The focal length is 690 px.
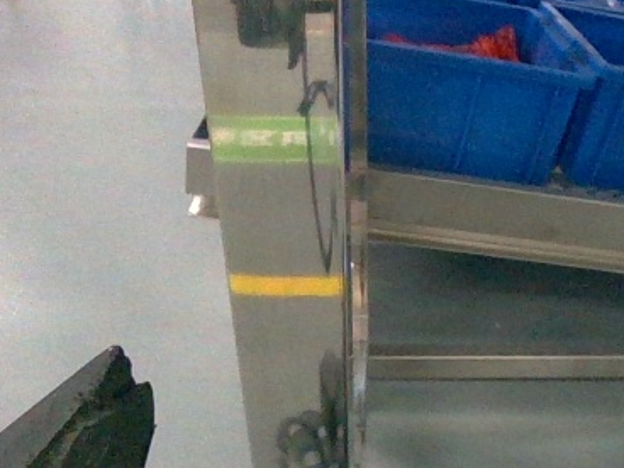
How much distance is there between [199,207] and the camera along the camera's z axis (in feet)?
3.060

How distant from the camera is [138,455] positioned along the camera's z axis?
102 mm

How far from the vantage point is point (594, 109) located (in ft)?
2.781

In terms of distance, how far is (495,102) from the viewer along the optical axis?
0.849 metres

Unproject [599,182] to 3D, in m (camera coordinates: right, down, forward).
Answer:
(0.394, -0.071, 0.908)

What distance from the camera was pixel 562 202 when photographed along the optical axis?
2.843 feet

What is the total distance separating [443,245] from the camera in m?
0.913

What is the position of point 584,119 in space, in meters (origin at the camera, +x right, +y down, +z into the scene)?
(0.357, -0.151, 0.871)

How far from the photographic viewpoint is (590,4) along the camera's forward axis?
1.404 meters

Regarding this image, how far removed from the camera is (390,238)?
915 mm

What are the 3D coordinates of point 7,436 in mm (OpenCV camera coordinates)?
(-35, 24, 83)

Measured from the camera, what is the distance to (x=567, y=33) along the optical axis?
0.943 meters
